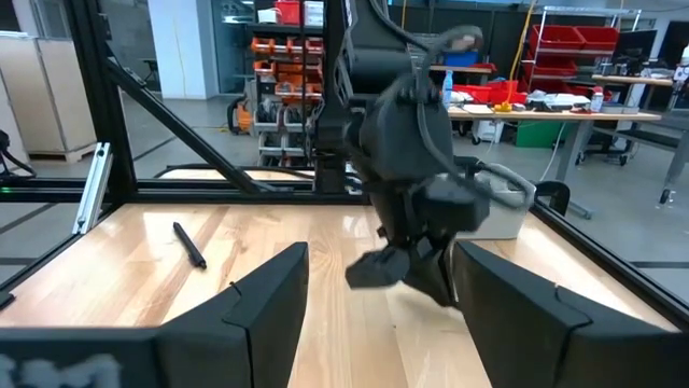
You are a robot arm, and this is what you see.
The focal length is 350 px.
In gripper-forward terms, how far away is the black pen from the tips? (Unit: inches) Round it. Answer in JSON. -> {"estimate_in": 11}
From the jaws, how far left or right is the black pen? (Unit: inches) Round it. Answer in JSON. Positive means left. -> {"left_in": 8}
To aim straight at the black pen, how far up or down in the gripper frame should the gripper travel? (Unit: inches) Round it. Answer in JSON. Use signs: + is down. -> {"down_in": 7}
